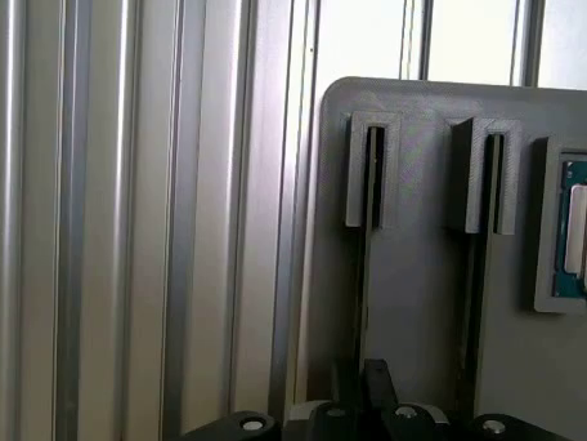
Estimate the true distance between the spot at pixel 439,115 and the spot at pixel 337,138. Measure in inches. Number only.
1.4
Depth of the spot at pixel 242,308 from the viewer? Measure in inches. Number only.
7.3
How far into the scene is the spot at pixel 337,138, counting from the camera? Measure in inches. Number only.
6.9
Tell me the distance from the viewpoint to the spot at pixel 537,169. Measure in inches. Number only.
6.5
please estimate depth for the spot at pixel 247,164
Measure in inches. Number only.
7.2
